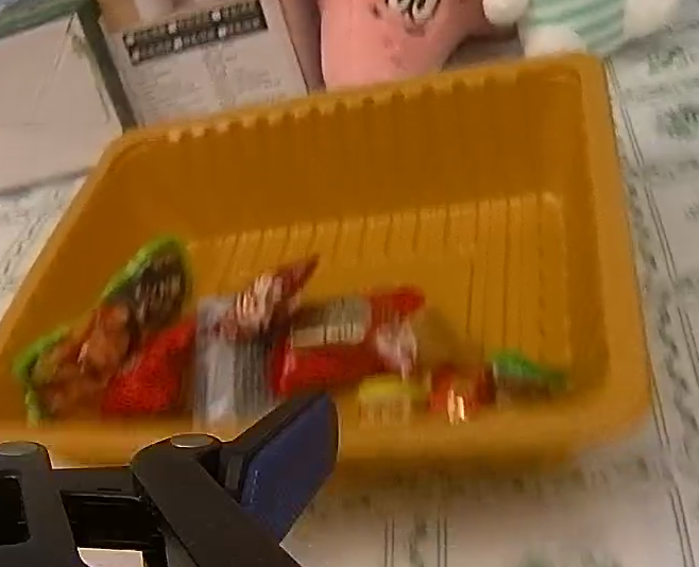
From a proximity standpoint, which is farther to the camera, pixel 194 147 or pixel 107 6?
pixel 107 6

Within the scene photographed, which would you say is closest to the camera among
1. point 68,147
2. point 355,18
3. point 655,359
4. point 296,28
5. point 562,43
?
point 655,359

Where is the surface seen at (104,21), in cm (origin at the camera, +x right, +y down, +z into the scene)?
(-18.2, -17.8, 52.9)

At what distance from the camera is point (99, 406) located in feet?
1.09

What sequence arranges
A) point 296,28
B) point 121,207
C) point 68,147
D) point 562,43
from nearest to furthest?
point 121,207 → point 562,43 → point 296,28 → point 68,147

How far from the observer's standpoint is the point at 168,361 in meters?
0.35

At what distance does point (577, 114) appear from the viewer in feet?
1.10

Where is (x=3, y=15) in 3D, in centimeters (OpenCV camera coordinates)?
(-28.4, -19.8, 56.3)

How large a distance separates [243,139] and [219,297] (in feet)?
0.29

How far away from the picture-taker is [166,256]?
376mm

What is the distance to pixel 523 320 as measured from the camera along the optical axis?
331 mm

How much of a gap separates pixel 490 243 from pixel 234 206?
14.4 cm

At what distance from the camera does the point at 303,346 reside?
319 millimetres

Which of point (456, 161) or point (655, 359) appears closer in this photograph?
point (655, 359)

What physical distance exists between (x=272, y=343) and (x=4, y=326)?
0.412 feet

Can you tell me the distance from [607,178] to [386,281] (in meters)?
0.13

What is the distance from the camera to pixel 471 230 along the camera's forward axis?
15.10 inches

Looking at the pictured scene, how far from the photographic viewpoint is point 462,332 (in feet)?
1.10

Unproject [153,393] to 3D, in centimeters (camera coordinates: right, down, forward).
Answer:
(-8.5, 4.7, 33.2)

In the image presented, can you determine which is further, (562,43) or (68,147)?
(68,147)

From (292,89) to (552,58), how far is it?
0.24 metres

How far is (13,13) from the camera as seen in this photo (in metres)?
0.55

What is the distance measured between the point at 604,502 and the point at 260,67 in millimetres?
389
